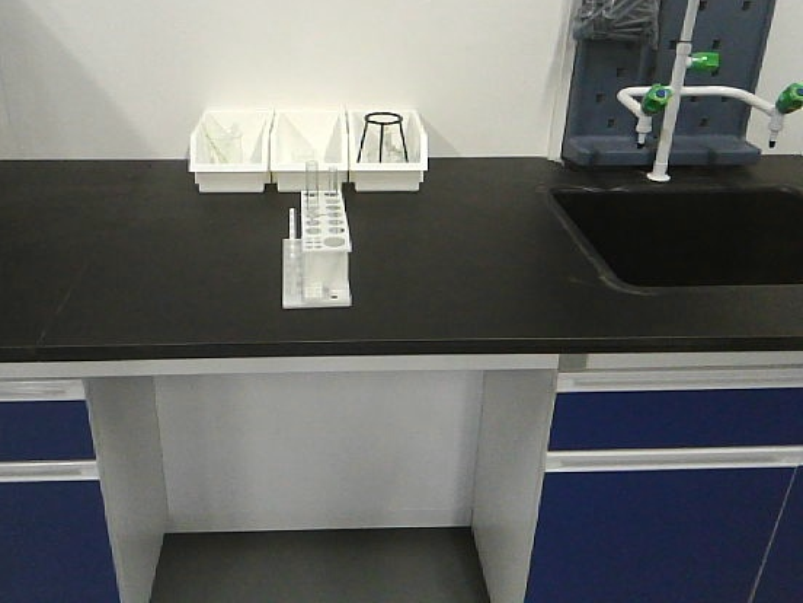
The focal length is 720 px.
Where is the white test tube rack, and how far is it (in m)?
(316, 265), 1.053 m
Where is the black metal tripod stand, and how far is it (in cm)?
(376, 118), 157.3 cm
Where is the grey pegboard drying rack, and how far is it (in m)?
(735, 8), 1.462 m
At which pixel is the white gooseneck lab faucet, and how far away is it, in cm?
(650, 98), 124.8 cm
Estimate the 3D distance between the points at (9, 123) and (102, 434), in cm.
85.7
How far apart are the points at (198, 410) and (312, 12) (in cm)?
85.3
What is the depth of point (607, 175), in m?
1.53
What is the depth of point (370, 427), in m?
1.49
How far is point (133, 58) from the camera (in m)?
1.54
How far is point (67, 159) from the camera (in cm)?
163.3
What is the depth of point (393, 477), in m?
1.55
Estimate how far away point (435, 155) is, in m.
1.61
